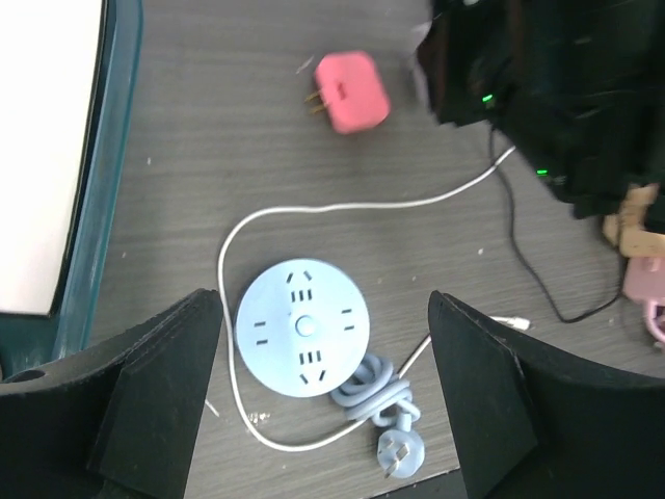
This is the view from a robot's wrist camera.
### Quick one: lateral offset from the jaws to the plug at (400, 454)?
0.055 meters right.

